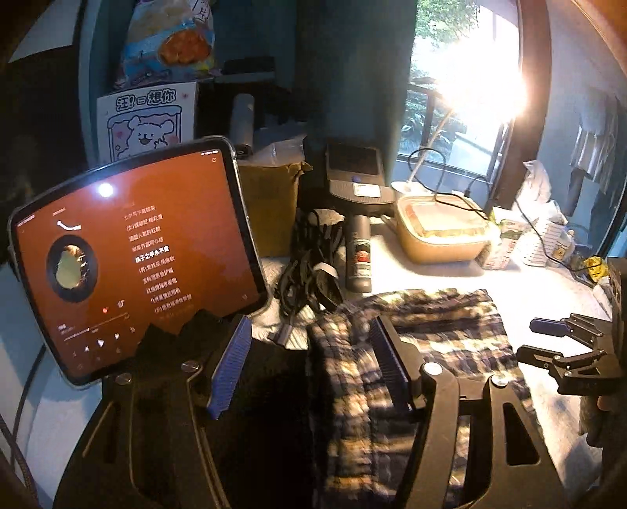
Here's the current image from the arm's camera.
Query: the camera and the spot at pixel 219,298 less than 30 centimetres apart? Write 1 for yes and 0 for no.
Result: 1
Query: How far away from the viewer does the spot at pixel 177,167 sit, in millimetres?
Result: 163 millimetres
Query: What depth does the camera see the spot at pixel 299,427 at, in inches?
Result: 5.4 inches
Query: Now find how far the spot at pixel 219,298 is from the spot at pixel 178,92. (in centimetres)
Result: 20.9 centimetres
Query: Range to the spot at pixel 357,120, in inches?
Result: 11.3 inches
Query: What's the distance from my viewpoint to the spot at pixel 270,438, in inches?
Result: 5.1 inches
